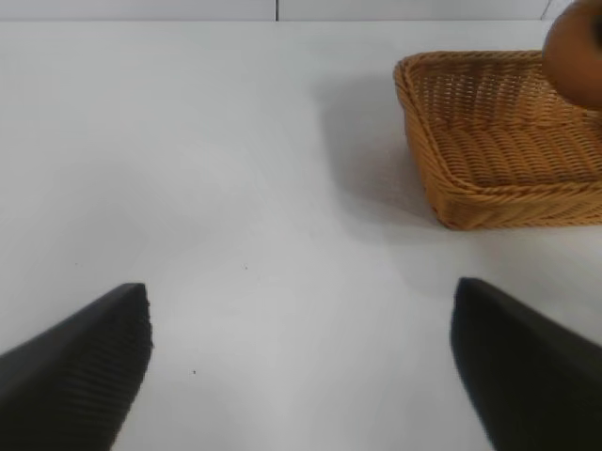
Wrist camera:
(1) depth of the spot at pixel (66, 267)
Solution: approx. 413 millimetres
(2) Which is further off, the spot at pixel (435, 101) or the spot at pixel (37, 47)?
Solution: the spot at pixel (37, 47)
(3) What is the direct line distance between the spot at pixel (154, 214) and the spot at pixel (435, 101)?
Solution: approx. 309 millimetres
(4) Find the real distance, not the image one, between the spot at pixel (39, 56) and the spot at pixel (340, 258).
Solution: approx. 454 millimetres
